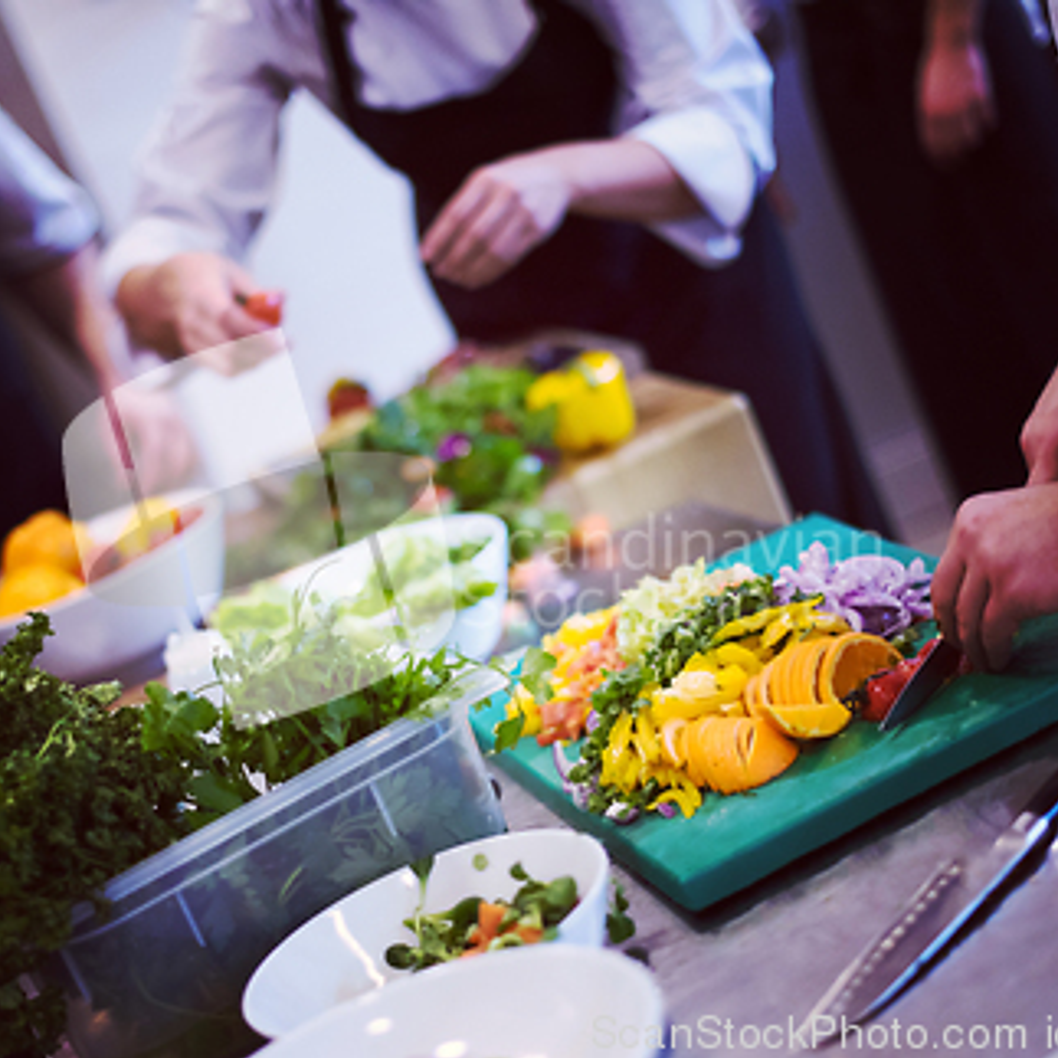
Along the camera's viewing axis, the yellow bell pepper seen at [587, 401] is 58.7 inches out.
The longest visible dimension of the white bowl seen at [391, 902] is 7.4 inches.
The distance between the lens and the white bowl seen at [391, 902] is 30.0 inches.
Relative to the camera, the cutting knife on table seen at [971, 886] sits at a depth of 27.1 inches.
